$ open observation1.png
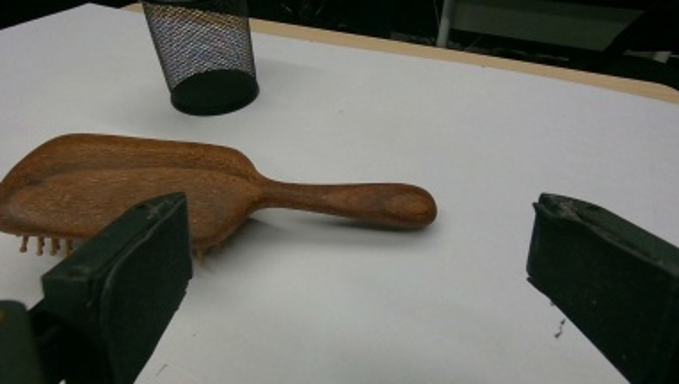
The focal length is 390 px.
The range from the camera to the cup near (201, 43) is 29 centimetres.
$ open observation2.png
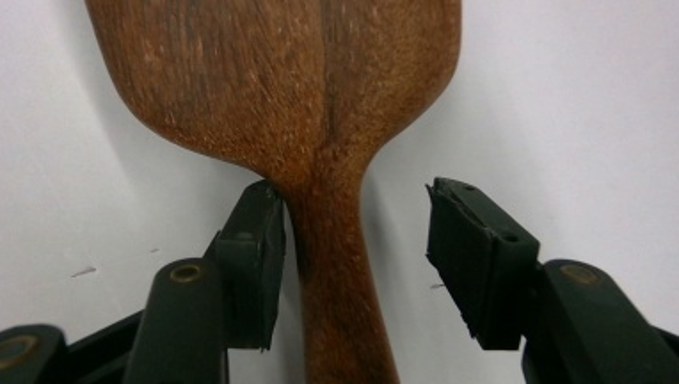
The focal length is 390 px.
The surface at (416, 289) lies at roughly 13 centimetres from the camera.
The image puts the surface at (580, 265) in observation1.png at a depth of 8 centimetres.
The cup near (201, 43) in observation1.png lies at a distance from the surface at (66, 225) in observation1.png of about 18 centimetres.
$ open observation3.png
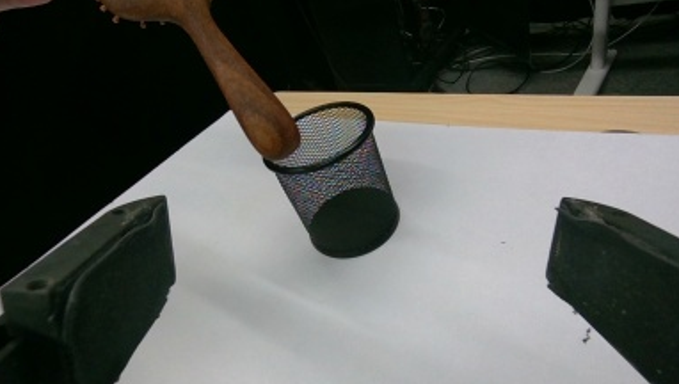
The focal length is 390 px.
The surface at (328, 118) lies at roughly 33 centimetres from the camera.
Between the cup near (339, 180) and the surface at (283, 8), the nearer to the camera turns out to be the cup near (339, 180).
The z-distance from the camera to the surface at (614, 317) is 7 centimetres.
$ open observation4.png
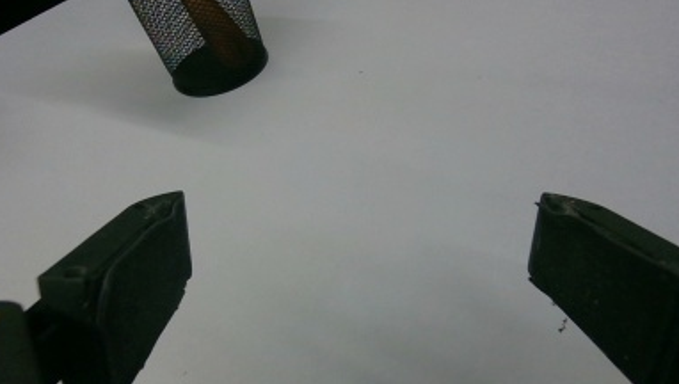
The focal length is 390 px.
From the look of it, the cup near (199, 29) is 26 centimetres from the camera.
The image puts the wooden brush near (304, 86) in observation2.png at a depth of 8 centimetres.
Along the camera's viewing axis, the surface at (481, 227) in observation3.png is 30 centimetres out.
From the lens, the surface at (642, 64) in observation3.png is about 147 centimetres away.
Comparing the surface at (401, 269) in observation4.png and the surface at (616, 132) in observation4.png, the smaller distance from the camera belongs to the surface at (401, 269) in observation4.png.
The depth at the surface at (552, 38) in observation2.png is 14 centimetres.
